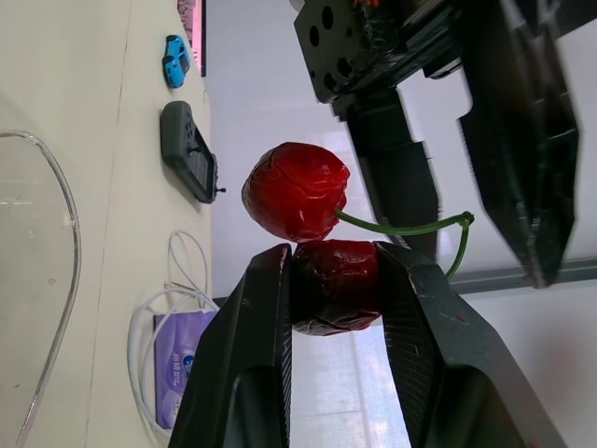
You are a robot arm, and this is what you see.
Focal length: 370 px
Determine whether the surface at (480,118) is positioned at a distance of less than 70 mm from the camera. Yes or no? No
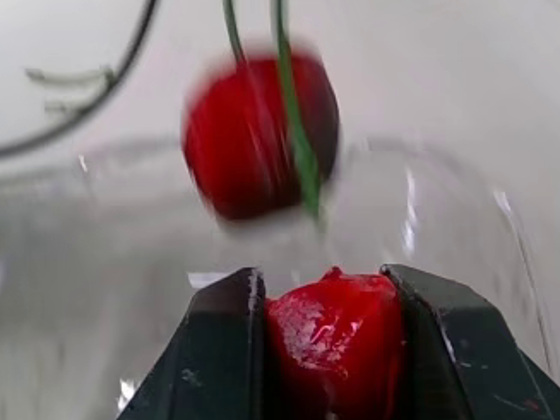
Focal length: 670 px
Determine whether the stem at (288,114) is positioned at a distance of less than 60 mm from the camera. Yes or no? No
